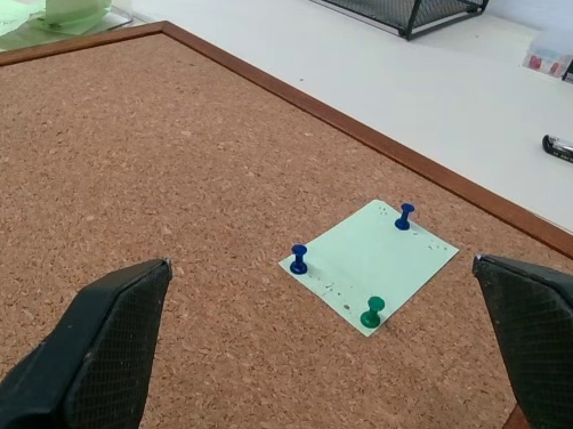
Operator: Farther one, the green note at (369, 265) or the spot at pixel (408, 14)?
Robot: The spot at pixel (408, 14).
Operator: Farther one, the spot at pixel (37, 26) or the spot at pixel (315, 357)?
Robot: The spot at pixel (37, 26).
Operator: Find the real distance, not the image one, between the spot at pixel (408, 14) and the green note at (369, 265). [cm]
Robot: 41.6 cm.
Operator: I'd like the distance from the camera to the spot at pixel (190, 290). [cm]
Robot: 17.9 cm.
Operator: Depth of the spot at pixel (81, 219) from the viewer (cm)?
Robot: 20.2 cm.
Operator: I'm wondering how far the spot at pixel (215, 252) is from the spot at pixel (308, 265). [cm]
Robot: 4.2 cm.
Operator: How far would I have to move to get from the spot at pixel (315, 357) to the spot at pixel (81, 219) in a straight line (cm)?
Robot: 12.2 cm.
